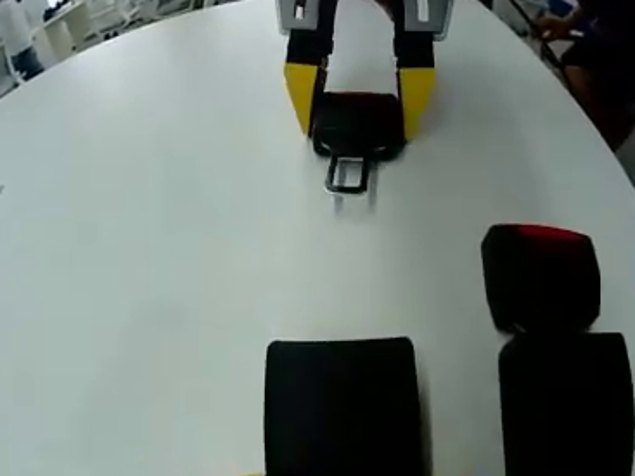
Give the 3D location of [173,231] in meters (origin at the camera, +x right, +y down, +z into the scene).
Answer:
(-0.080, -0.006, 0.195)

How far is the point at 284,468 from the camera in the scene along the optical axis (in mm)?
92

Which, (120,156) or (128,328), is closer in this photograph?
(128,328)

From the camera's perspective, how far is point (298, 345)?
0.372 feet

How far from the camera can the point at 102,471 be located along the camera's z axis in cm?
11.7

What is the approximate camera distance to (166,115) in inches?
11.08

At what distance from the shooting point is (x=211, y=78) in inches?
12.43

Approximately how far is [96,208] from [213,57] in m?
0.22

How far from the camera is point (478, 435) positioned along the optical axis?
116 millimetres

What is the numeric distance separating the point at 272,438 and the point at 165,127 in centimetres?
25.2

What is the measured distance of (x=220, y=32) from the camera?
42.4 centimetres

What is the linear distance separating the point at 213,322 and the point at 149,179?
0.12 meters

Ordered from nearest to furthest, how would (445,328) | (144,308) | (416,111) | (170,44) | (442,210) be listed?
1. (445,328)
2. (144,308)
3. (442,210)
4. (416,111)
5. (170,44)

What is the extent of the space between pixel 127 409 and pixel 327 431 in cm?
9.8

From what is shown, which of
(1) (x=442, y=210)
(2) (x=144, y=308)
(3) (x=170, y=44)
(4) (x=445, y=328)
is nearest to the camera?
(4) (x=445, y=328)

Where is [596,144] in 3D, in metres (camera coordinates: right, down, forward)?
(0.214, -0.085, 0.223)

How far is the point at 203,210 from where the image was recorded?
0.20 m

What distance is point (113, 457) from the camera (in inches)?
4.77

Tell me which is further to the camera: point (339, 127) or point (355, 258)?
point (339, 127)

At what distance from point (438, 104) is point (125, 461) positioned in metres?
0.29

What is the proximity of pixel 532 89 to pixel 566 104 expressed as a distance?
0.03 m

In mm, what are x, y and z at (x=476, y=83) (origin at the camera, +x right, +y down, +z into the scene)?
(131, -137, 275)
